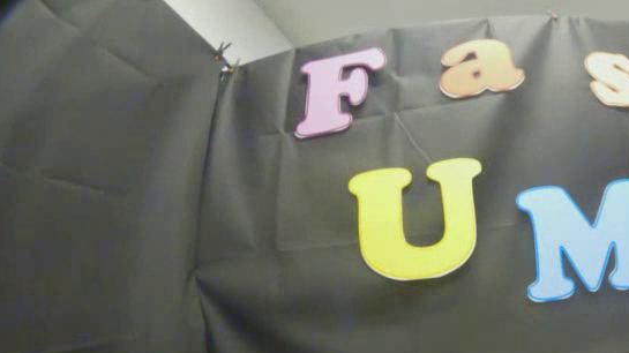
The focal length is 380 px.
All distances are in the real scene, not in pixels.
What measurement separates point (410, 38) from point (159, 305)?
1.253 m

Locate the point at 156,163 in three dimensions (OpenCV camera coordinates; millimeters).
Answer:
(-504, -72, 1088)

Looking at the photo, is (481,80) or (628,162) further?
(481,80)

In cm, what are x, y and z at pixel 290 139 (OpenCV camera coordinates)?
(-8.4, -13.9, 121.5)

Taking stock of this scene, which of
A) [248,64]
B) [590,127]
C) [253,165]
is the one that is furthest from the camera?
[248,64]

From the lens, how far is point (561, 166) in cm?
82.4

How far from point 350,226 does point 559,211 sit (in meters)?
0.562

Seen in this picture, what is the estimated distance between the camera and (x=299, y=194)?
1106 millimetres

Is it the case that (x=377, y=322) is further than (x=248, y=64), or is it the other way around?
(x=248, y=64)

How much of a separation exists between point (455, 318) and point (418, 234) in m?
0.266

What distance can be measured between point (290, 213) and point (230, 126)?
48.3cm

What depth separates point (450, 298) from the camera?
81.1 cm

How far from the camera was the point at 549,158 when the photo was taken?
33.34 inches

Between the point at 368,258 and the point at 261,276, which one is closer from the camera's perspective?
the point at 368,258

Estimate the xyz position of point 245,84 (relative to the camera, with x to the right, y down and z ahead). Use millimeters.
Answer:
(-304, -420, 1453)

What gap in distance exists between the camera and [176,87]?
1.253m

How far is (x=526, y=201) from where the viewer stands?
82.5 cm

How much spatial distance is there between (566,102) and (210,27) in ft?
6.922

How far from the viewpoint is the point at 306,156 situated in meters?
1.157

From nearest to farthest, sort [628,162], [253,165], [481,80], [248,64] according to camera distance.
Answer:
[628,162] < [481,80] < [253,165] < [248,64]

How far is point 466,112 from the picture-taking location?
3.313 ft

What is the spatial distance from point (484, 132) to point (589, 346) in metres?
0.727

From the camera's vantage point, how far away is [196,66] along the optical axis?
4.558 ft
